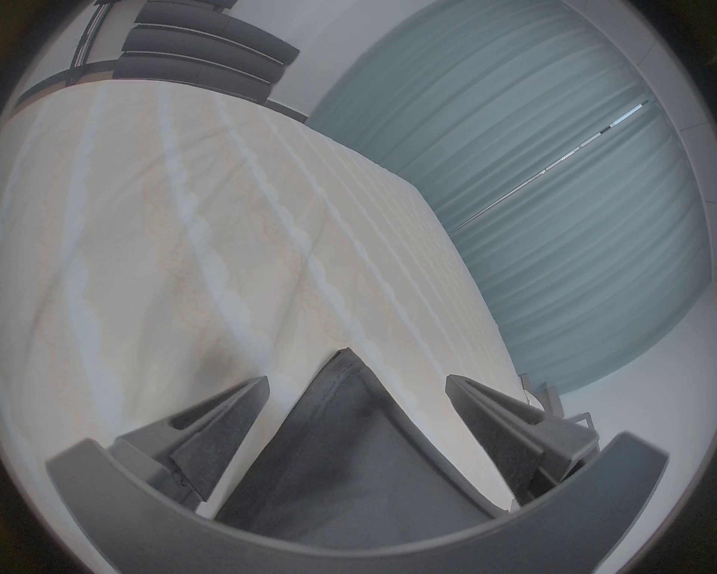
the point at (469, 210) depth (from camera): 1117 millimetres.
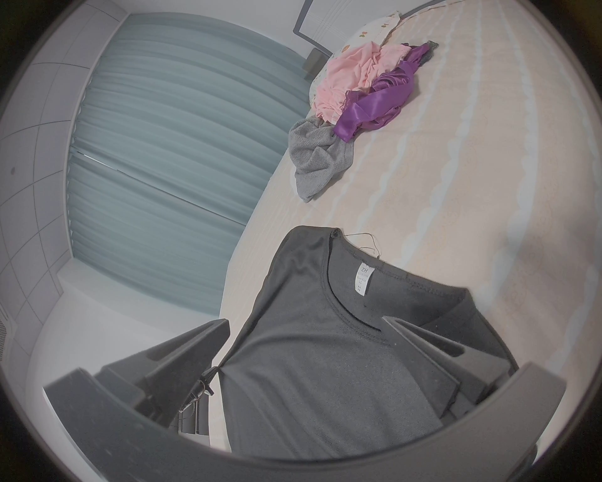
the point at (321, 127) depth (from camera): 299 millimetres.
